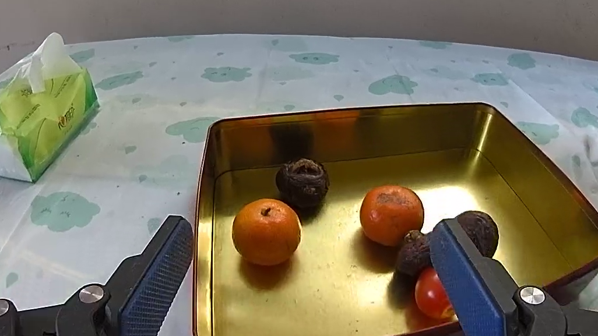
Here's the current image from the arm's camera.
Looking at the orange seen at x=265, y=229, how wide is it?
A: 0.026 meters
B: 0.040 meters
B
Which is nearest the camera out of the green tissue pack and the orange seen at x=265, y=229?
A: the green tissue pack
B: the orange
B
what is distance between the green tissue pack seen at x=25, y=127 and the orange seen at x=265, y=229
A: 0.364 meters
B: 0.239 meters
B
